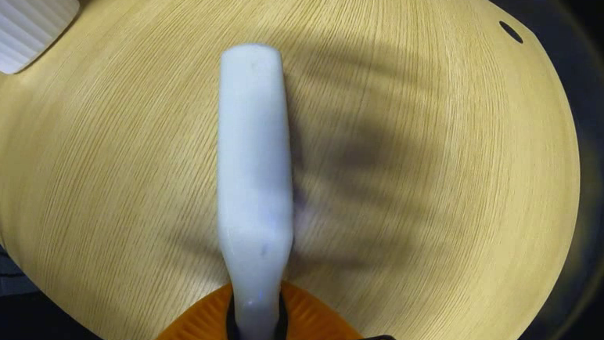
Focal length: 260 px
Q: How far back from the lens is point x=433, y=74? Tell me briefly.
A: Its depth is about 183 mm.
Q: What's the depth of point x=94, y=123 in this frame? Tell me briefly.
A: Point x=94, y=123 sits about 152 mm away.
Q: What is the depth value of point x=241, y=18? Tell me briefly.
A: Its depth is about 180 mm.
Q: closer to camera: point x=113, y=207 or point x=145, y=40? Tell me briefly.
A: Closer: point x=113, y=207
Q: How far from the camera would you say point x=190, y=302 is? Tell me briefly.
A: Approximately 133 mm.
Q: What's the depth of point x=185, y=171 in this frame? Tell me briefly.
A: It's roughly 151 mm from the lens.
Q: Judging from the image, how far is point x=433, y=74 from point x=241, y=18? Tell me briefly.
A: It comes to 175 mm.
